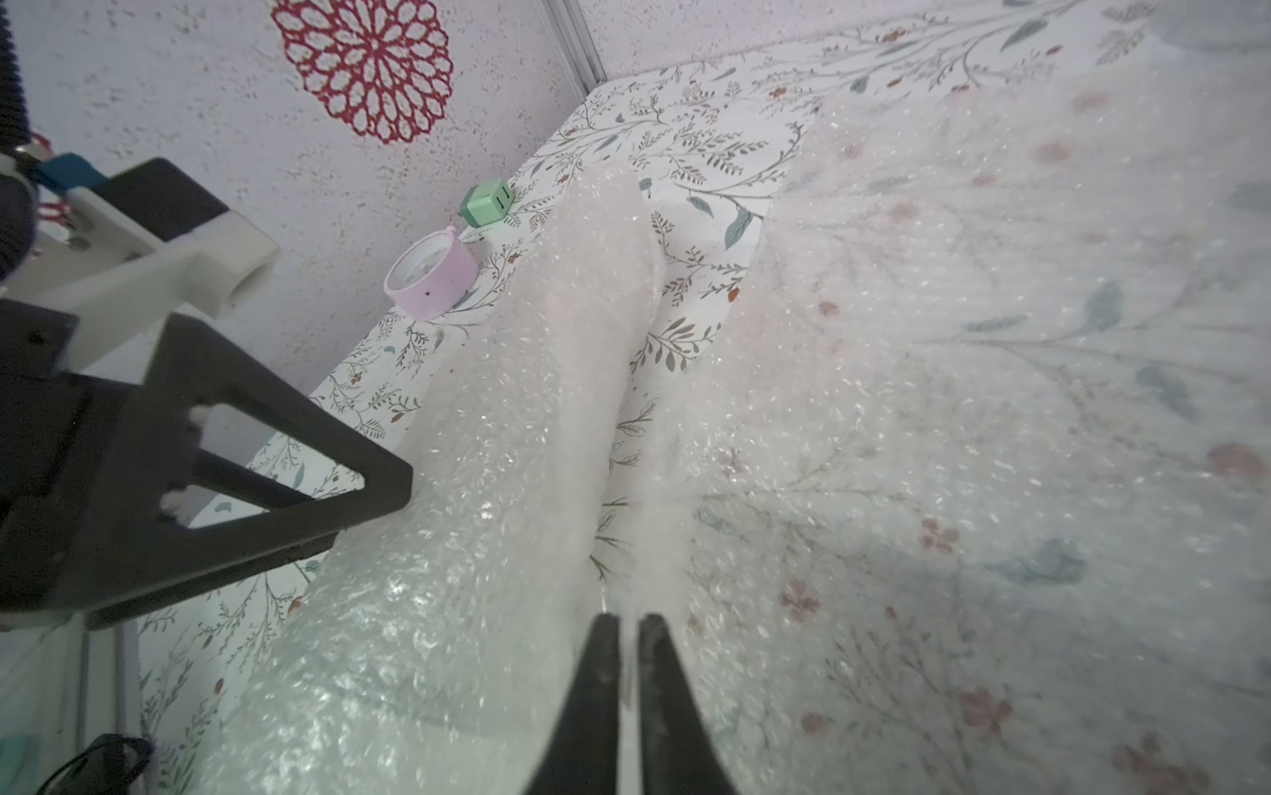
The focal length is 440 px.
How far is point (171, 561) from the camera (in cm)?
10.5
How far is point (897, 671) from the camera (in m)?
0.15
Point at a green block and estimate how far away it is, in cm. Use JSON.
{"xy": [487, 203], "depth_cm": 47.2}
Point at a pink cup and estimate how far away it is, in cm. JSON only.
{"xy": [430, 277], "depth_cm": 40.0}
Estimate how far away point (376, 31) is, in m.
0.47
